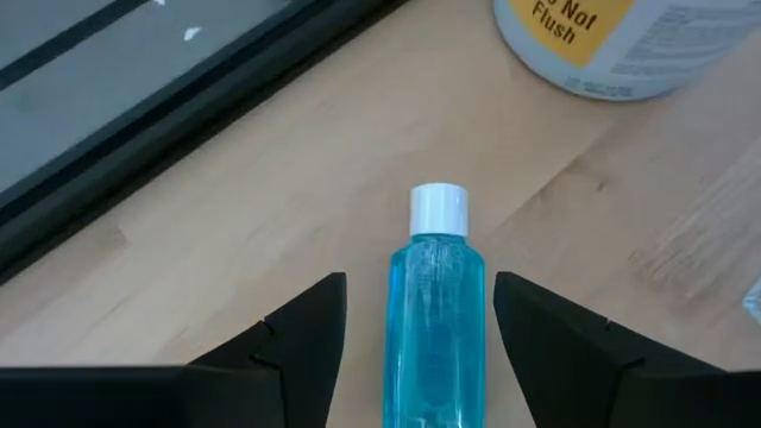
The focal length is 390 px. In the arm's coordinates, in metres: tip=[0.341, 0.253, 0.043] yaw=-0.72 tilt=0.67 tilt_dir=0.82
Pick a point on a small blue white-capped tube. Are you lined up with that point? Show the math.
Small blue white-capped tube: pixel (436, 321)
Going straight down, the gripper lands at: (411, 295)
Offset right in the image ~ 0.008 m
Offset up in the image ~ -0.009 m
Image right, in the arm's axes = (cos(yaw), sin(yaw)) = (cos(-0.72), sin(-0.72)) = (0.752, -0.659)
Image up, in the arm's axes = (-sin(yaw), cos(yaw)) = (0.659, 0.752)
Move = offset right * image right + offset up * image up = 0.008 * (0.752, -0.659) + (-0.009) * (0.659, 0.752) = (0.000, -0.012) m
New position = tip + move = (0.341, 0.253) + (0.000, -0.012) = (0.341, 0.241) m
Distance to move = sqrt(0.000**2 + (-0.012)**2) = 0.012 m
Lined up (within 0.02 m)? 0.012 < 0.02, so yes
